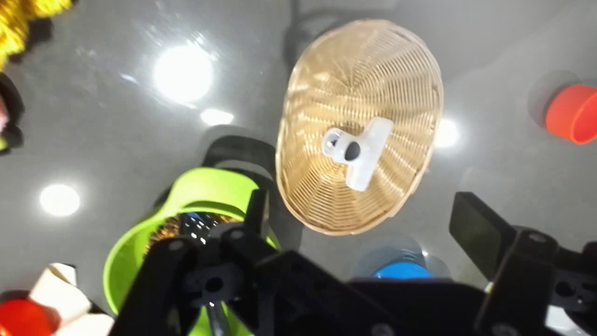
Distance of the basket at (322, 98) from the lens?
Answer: about 37.0 cm
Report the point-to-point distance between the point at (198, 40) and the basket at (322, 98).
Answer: about 13.9 cm
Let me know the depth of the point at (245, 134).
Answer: about 38.4 cm
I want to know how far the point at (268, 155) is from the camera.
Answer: about 39.7 cm
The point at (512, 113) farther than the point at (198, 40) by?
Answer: about 6.3 cm
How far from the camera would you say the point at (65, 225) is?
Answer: about 40.6 cm
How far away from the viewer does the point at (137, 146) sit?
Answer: about 37.8 cm
